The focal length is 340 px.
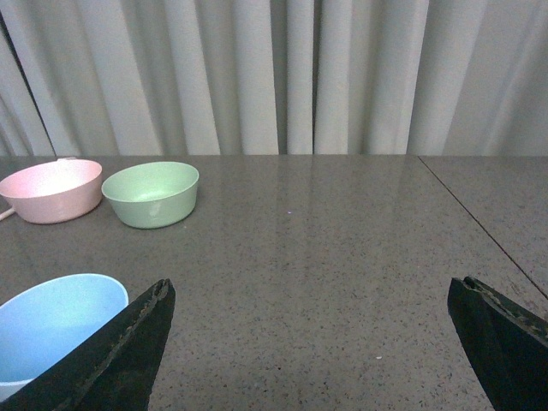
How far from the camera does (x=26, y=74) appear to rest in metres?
0.556

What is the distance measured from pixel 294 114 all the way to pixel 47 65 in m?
0.421

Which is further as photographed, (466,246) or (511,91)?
(511,91)

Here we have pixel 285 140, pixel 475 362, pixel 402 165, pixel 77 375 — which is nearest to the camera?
pixel 77 375

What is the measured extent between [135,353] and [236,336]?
0.687 ft

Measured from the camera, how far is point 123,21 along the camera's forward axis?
1.702 feet

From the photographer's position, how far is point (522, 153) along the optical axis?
0.638m

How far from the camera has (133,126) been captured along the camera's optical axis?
2.000 feet

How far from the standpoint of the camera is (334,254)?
36.7 cm

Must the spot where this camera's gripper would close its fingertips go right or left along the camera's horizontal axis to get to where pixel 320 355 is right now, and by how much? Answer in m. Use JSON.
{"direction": "right", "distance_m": 0.027}

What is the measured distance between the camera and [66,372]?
0.063 m

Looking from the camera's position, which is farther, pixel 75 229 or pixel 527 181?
pixel 527 181

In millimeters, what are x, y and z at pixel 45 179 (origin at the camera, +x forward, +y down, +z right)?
(473, -42, -320)

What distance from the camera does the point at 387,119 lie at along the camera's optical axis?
0.602 meters

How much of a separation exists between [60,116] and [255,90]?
354 mm

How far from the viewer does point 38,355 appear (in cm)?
21.1

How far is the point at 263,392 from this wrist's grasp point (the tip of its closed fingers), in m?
0.169

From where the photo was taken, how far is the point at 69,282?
21.7 cm

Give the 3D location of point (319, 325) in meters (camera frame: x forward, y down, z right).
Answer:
(0.284, 0.097, 0.038)

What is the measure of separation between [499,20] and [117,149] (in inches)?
27.02

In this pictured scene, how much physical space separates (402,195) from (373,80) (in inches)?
8.93

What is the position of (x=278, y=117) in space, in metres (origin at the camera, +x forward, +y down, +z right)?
(0.615, -0.166, 0.008)

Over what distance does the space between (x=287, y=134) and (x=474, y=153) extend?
0.365 m

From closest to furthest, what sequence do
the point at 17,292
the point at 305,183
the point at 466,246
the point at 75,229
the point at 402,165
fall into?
1. the point at 17,292
2. the point at 466,246
3. the point at 75,229
4. the point at 305,183
5. the point at 402,165

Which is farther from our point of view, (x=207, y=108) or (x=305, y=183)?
(x=207, y=108)

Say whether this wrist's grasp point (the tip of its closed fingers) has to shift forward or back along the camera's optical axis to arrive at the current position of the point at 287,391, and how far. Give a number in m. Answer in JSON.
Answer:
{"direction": "forward", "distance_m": 0.134}

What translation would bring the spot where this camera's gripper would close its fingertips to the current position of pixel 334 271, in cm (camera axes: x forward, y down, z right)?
(24.1, 4.0, 5.2)
